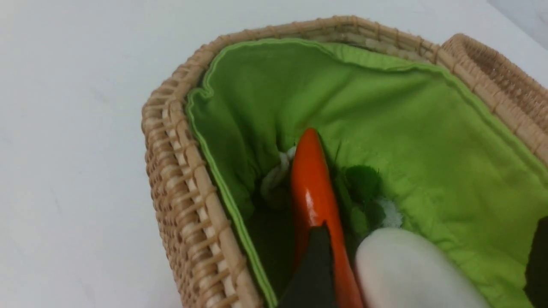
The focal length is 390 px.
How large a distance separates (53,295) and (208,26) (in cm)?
33.7

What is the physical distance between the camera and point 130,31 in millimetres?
454

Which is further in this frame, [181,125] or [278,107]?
[278,107]

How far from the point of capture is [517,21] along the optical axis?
0.513 meters

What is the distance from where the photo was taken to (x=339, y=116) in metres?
0.243

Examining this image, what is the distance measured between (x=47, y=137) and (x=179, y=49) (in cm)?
16.8

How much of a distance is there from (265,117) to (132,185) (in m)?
0.150

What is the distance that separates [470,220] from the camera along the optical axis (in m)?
0.217

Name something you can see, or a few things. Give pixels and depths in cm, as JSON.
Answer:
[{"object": "red-orange pepper", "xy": [314, 201], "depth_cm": 22.2}, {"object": "white radish", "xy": [411, 273], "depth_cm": 19.2}]

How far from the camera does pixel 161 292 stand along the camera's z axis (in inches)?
10.44

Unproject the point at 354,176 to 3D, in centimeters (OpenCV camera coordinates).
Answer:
(4.8, 1.0, 25.6)

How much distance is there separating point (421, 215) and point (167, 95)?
0.539 feet

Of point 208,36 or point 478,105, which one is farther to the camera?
point 208,36

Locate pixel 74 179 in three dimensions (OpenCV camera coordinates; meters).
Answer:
(-0.169, 0.015, 0.318)

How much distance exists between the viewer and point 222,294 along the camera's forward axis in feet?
0.441

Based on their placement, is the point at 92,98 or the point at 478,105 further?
the point at 92,98

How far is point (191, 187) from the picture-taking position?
0.155 metres

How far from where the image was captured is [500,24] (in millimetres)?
519
